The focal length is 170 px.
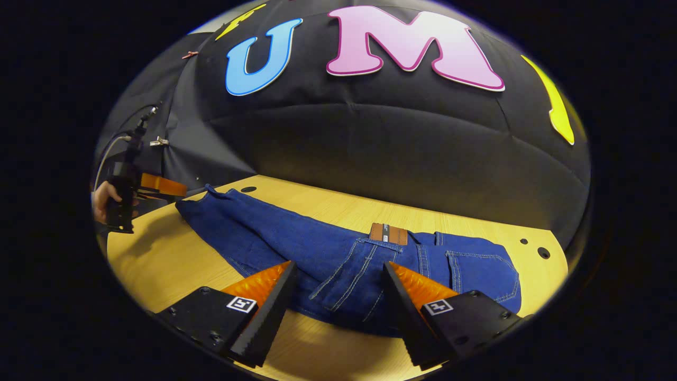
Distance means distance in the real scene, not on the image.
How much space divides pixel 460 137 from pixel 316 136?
1.006 ft

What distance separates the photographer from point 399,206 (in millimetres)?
381

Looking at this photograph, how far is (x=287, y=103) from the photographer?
0.34 meters

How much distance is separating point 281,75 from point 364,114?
23.4cm

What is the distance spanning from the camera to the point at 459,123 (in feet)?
0.71

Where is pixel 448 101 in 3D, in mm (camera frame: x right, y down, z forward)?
(189, -182, 205)

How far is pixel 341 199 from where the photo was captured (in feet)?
1.35

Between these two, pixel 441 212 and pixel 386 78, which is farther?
pixel 441 212

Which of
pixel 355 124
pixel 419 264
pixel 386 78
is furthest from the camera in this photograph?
pixel 355 124

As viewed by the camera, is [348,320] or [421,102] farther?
[421,102]

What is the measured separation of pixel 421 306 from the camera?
0.07 meters

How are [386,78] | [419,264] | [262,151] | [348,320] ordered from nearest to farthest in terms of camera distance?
[348,320] → [419,264] → [386,78] → [262,151]

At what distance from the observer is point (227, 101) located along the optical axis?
0.37m

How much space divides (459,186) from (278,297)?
36.7 cm

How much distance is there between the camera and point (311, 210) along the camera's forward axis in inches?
14.49

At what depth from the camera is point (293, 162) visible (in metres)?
0.45

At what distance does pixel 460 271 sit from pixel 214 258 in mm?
328

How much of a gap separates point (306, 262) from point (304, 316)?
0.233 feet

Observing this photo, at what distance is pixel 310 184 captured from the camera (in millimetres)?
477

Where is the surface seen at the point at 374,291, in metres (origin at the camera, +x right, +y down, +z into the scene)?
(0.032, 0.101, 0.130)

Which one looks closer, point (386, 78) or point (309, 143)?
point (386, 78)

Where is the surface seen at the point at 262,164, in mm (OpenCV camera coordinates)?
(-254, -112, 510)

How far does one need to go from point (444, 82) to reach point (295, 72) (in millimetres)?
309
